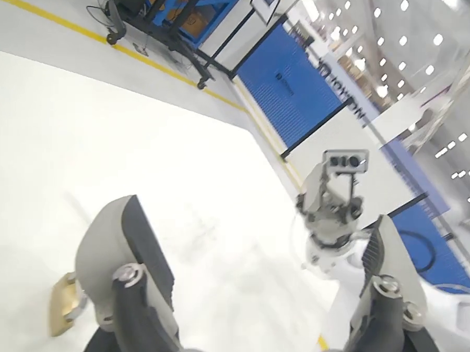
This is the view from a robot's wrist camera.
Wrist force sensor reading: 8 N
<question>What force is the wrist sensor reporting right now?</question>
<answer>The wrist force sensor reads 8 N.</answer>
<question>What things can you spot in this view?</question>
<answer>Gripper fingers, a small brass-coloured object, a white table, a robot arm, blue and white panels</answer>
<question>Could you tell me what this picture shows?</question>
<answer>A gripper's two grey fingers are above a white surface with a small brass-coloured object on it, while a robot arm and blue and white panels stand in a large hall behind.</answer>
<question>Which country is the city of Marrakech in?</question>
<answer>Morocco</answer>
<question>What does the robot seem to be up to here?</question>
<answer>Possibly reaching for a small object</answer>
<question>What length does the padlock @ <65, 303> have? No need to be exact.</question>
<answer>5 cm.</answer>
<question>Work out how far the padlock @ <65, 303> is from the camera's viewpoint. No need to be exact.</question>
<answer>19 cm.</answer>
